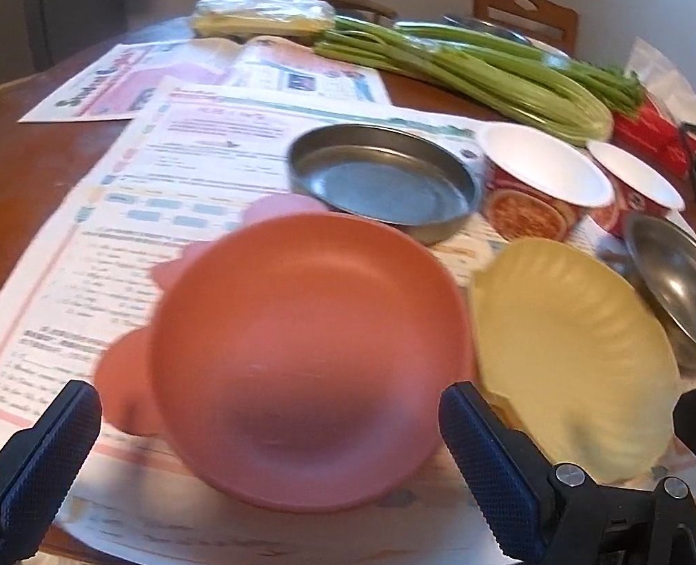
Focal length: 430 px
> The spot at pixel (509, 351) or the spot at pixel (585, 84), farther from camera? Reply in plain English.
Of the spot at pixel (509, 351) and the spot at pixel (585, 84), the one sitting further away is the spot at pixel (585, 84).
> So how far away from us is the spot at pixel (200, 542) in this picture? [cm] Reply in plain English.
The distance between the camera and the spot at pixel (200, 542) comes out to 12.6 cm.
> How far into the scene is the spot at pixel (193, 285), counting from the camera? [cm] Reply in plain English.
The z-distance from the camera to the spot at pixel (193, 285) is 18.3 cm.
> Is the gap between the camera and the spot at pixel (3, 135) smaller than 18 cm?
No
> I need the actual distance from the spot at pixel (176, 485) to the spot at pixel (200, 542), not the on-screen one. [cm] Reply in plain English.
distance from the spot at pixel (176, 485) to the spot at pixel (200, 542) is roughly 2.5 cm
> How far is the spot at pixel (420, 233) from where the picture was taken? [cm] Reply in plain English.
The distance between the lens and the spot at pixel (420, 233) is 24.3 cm.
